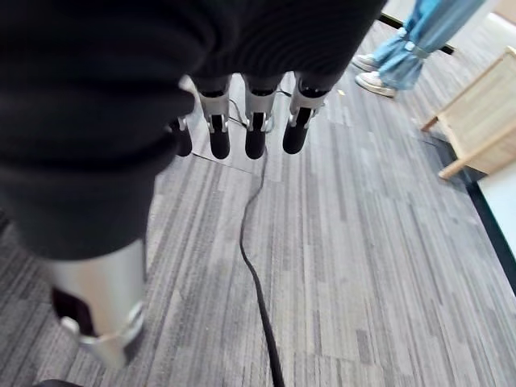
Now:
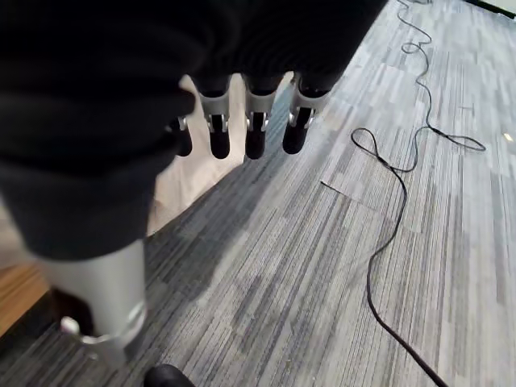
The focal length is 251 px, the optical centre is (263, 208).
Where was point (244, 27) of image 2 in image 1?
on the gripper
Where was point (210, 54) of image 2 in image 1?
on the gripper
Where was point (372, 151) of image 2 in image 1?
on the gripper
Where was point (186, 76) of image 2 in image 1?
on the gripper
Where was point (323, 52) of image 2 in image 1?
on the gripper
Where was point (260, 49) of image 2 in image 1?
on the gripper
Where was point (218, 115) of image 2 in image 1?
on the gripper
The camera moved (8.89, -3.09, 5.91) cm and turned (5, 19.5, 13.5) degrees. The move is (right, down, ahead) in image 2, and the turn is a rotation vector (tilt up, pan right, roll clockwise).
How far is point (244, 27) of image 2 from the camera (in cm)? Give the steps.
In image 1: it moves with the camera, so can't triangulate
Depth by eye ≈ 7.2 cm
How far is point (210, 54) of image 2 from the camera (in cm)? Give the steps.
In image 1: it moves with the camera, so can't triangulate
Depth by eye ≈ 8.3 cm
